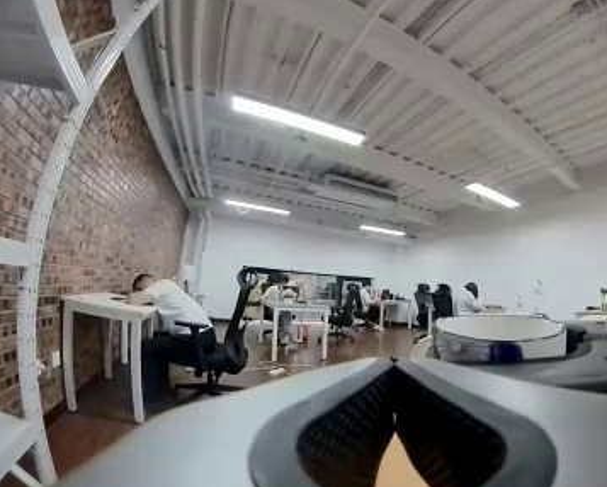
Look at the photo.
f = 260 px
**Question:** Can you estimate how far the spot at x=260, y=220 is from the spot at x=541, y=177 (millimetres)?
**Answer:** 4772 millimetres

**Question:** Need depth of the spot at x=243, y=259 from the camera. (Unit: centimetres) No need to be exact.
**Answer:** 449 centimetres

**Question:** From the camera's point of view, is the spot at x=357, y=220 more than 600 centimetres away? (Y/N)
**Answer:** N

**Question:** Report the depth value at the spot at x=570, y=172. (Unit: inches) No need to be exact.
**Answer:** 86 inches

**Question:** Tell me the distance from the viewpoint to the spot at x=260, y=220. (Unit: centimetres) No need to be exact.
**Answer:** 459 centimetres

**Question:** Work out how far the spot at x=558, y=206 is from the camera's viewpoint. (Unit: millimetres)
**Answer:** 2553 millimetres

